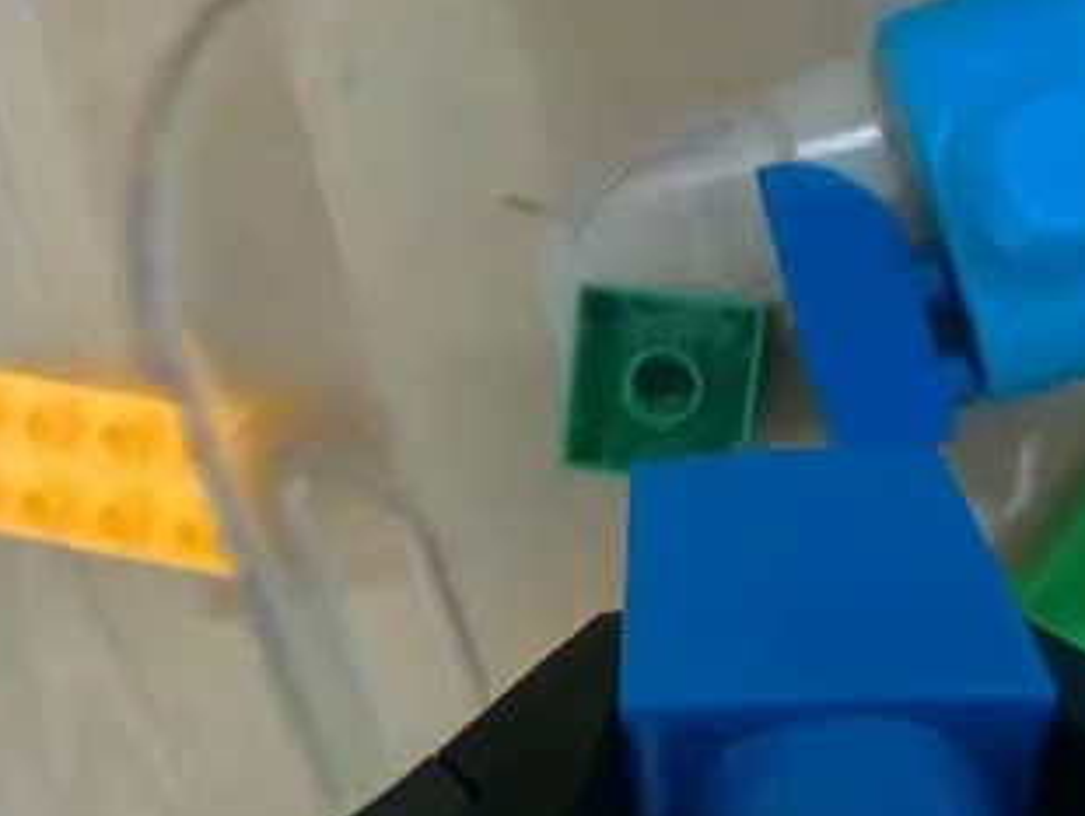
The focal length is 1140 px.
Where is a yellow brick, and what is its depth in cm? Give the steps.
Position in the image: (68, 467)
Edges: (75, 547), (101, 392)
Size in the image = sqrt((101 - 75)^2 + (547 - 392)^2) = 157 px
True size: about 3.0 cm
Distance = focal length * true size / size in the image = 1140 * 3.0 / 157 = 21.8 cm
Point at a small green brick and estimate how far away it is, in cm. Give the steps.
Position in the image: (666, 362)
Edges: (571, 374), (759, 394)
Size in the image = sqrt((759 - 571)^2 + (394 - 374)^2) = 189 px
True size: about 3.2 cm
Distance = focal length * true size / size in the image = 1140 * 3.2 / 189 = 19.3 cm
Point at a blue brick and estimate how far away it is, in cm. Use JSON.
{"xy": [1041, 141], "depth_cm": 15.0}
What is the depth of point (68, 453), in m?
0.214
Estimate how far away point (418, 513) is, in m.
0.227
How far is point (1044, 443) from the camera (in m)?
0.208
